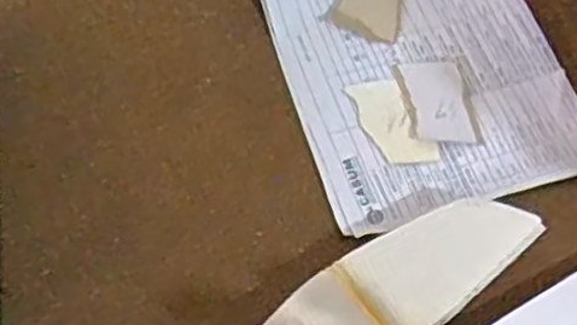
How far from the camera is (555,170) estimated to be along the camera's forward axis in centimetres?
41.8

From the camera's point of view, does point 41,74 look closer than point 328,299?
No

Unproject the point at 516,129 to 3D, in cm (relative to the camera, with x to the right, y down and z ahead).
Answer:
(12.0, -1.7, 43.2)

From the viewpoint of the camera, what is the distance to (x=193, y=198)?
16.29 inches

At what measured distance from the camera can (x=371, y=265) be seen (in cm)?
37.0

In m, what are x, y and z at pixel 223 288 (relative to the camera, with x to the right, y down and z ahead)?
(-0.029, 0.058, 0.386)

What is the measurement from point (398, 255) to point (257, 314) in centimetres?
6.9

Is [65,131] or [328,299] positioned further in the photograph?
[65,131]

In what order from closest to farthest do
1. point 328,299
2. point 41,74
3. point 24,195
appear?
point 328,299, point 24,195, point 41,74

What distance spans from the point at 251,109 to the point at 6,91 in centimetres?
12.4

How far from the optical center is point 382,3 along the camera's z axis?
47.6 cm

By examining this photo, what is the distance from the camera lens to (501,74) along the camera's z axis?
0.452 m

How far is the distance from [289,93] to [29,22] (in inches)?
5.75

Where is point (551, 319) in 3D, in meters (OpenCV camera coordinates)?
(0.119, 0.071, 0.369)

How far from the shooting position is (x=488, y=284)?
0.374m

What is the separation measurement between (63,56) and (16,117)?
4.6 centimetres

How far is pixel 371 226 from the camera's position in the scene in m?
0.402

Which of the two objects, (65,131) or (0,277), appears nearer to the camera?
(0,277)

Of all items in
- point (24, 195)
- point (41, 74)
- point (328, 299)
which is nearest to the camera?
point (328, 299)

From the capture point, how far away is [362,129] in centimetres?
43.2

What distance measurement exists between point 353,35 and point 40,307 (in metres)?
0.216

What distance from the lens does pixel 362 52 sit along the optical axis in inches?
18.12

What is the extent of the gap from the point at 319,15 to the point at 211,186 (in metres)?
0.122
